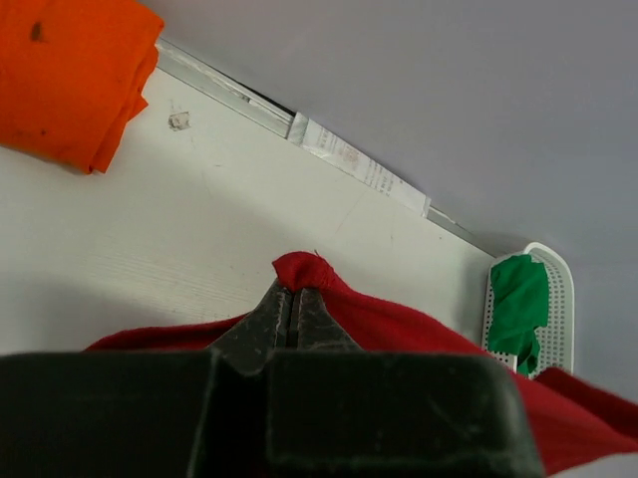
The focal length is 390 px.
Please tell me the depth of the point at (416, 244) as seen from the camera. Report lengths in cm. The camera is 70.5 centimetres from the point at (416, 244).
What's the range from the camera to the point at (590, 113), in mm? The point at (590, 113) sits about 464 millimetres away.
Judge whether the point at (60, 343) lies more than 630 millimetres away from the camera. no
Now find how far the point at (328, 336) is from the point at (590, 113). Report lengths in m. Estimated: 0.531 metres.
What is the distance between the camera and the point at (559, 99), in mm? Its depth is about 453 millimetres.
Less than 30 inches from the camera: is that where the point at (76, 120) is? yes
